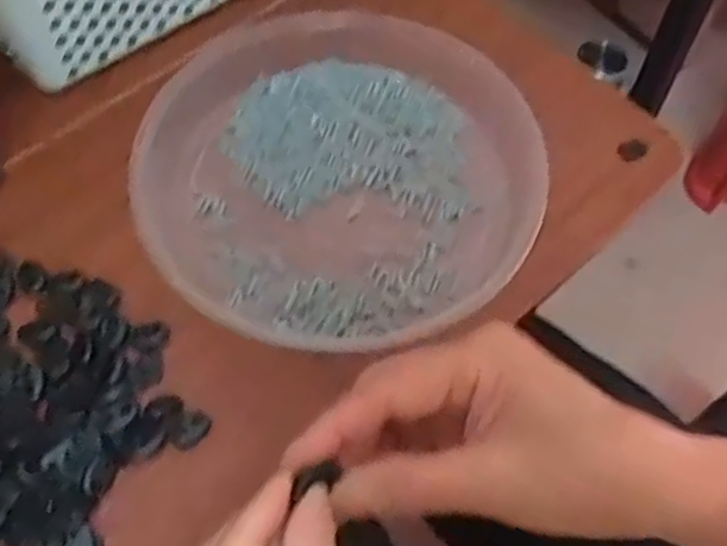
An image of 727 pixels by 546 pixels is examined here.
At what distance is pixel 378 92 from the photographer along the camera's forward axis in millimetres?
531

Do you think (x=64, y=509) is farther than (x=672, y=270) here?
No

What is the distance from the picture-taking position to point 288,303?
1.496 ft

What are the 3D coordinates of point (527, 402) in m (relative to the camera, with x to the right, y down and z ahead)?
(0.056, 0.044, 0.280)

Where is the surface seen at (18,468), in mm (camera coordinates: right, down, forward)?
(-166, 94, 396)

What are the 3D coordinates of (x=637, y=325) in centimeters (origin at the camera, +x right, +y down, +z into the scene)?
(36.8, 7.0, 110.6)

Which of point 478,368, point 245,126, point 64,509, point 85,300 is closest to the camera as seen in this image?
point 478,368

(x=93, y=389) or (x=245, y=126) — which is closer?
(x=93, y=389)

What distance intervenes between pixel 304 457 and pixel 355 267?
0.662 ft

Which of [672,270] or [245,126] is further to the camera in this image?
[672,270]

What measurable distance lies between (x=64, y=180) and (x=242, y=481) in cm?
21.8

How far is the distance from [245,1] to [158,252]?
0.789 feet

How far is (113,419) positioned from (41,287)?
3.99 inches

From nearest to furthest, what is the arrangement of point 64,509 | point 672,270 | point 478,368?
point 478,368 < point 64,509 < point 672,270

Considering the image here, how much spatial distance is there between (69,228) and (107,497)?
0.551 feet

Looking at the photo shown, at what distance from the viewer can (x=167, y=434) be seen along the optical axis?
419mm

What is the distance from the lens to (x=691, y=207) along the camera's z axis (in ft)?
3.70

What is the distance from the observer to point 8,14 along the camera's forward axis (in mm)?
472

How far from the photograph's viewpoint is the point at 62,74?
522 mm

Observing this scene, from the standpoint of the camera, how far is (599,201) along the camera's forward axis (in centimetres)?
48.7

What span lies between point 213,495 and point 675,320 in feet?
2.78

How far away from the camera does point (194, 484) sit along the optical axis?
0.42 m

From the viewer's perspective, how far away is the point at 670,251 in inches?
44.04
